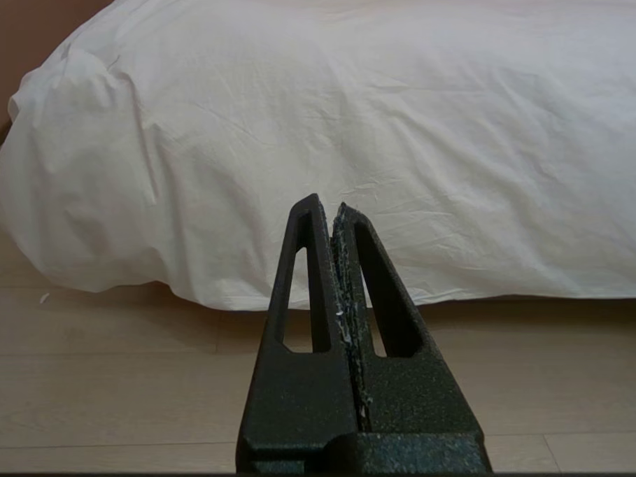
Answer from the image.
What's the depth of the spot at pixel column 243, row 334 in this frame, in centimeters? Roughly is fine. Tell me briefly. The depth is 96 centimetres.
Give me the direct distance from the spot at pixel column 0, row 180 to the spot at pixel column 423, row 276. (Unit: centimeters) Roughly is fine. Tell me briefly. Somewhere around 73 centimetres.
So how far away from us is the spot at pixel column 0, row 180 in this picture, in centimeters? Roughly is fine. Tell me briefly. 73 centimetres.
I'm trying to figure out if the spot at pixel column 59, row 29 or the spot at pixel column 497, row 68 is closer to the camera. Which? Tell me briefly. It's the spot at pixel column 497, row 68.
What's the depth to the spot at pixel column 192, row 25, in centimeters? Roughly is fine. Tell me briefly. Depth: 69 centimetres.
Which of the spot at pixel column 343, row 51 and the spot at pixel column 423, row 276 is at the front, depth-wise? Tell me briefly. The spot at pixel column 343, row 51, I think.
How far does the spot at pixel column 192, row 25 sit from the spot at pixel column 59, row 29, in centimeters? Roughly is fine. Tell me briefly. It's about 173 centimetres.
